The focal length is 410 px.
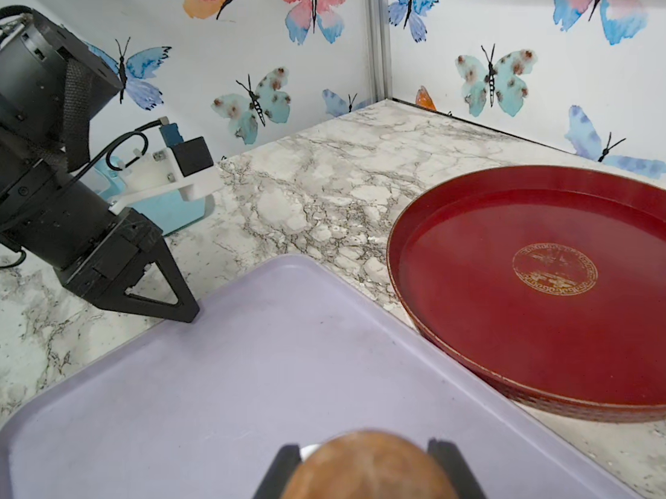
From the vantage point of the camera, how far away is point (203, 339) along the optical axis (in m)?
0.354

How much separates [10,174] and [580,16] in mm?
610

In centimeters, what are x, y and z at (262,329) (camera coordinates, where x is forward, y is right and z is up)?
(35.2, -5.9, -6.4)

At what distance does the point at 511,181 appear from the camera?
466 millimetres

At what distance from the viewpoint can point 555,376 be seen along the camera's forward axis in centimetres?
27.6

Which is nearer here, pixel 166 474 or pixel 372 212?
pixel 166 474

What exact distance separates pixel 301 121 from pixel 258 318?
1.717 feet

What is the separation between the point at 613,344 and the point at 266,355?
26.2cm

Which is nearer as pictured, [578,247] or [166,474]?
[166,474]

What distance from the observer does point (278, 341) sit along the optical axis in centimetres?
34.0

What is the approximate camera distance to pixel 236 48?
0.684 meters

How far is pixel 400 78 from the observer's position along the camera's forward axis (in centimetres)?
80.5

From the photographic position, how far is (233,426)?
287 mm

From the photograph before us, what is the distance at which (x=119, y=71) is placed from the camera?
0.613 metres

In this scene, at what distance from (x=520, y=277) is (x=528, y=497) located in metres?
0.181

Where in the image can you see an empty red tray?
(590, 288)

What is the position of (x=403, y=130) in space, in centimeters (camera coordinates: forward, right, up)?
(66.9, 12.0, 18.6)
